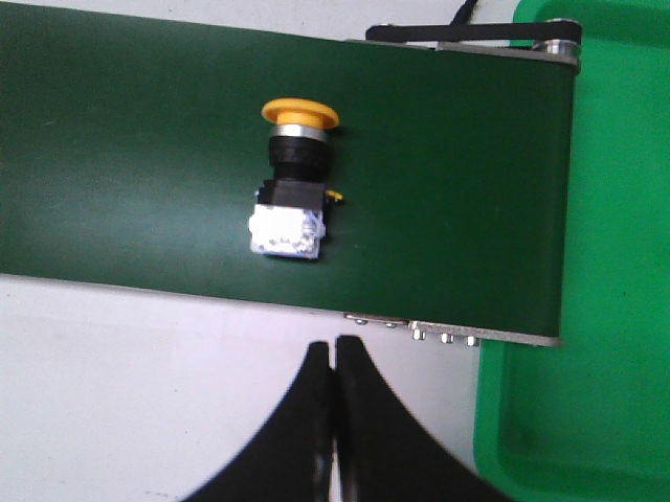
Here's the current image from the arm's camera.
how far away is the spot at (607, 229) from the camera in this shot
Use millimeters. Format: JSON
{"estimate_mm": 324}

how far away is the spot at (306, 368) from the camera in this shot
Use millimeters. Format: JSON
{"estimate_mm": 97}

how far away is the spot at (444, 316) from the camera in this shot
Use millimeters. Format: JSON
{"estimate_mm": 258}

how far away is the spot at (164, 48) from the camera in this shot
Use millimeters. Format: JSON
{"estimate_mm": 270}

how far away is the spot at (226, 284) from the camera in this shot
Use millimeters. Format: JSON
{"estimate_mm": 257}

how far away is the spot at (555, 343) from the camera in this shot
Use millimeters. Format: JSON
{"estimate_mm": 256}

